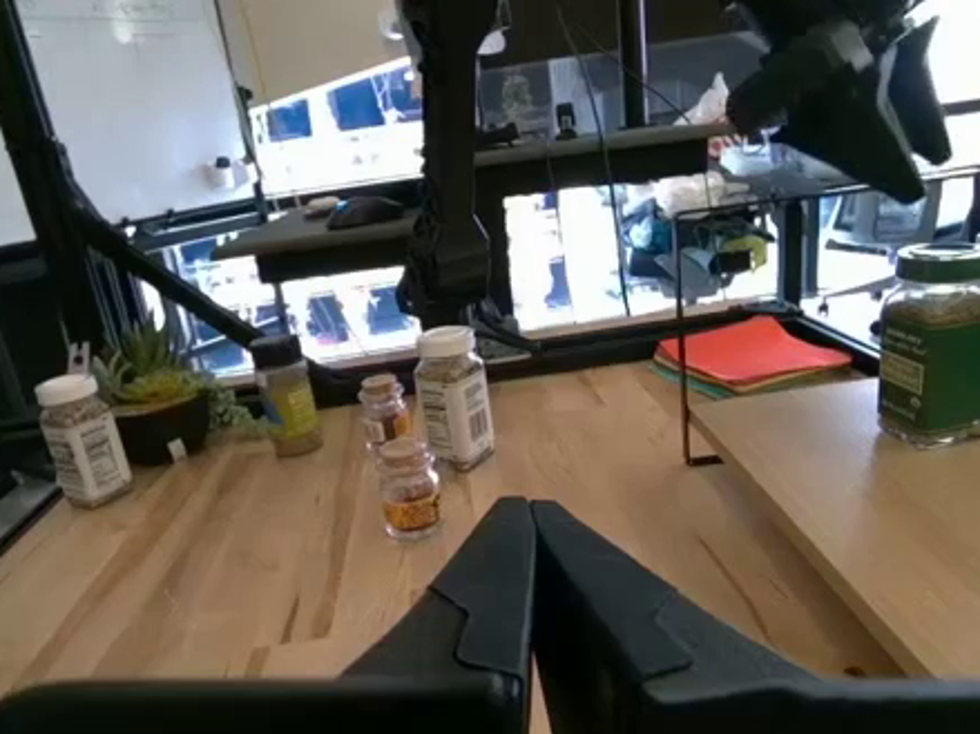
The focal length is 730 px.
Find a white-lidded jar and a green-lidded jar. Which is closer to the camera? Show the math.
White-lidded jar: pixel (79, 422), depth ≈ 58.3 cm
Green-lidded jar: pixel (943, 304), depth ≈ 38.9 cm
Compare the depths: 38.9 < 58.3
Closer: green-lidded jar
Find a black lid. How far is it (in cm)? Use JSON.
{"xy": [273, 349], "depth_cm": 65.1}
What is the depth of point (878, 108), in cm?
33.6
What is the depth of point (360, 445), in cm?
65.9
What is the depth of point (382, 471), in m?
0.485
